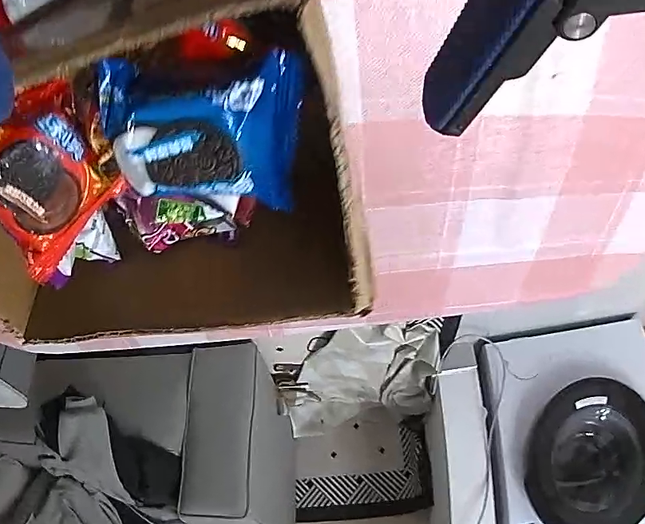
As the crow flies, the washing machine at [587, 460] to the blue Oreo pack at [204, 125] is 192 cm.
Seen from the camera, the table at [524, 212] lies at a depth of 43 cm.
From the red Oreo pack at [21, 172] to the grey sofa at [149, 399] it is 136 cm.
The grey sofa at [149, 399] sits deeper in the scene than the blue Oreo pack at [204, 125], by 122 cm.
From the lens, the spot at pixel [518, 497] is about 143 cm away.
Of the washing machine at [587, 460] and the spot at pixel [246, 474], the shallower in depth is the spot at pixel [246, 474].
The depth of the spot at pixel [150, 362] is 151 cm.
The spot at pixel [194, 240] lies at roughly 33 cm from the camera.
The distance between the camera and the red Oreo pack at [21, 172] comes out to 21 cm.
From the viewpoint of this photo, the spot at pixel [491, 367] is 170 cm away.
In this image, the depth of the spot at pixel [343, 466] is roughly 236 cm.
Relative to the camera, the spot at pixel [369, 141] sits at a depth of 36 cm.
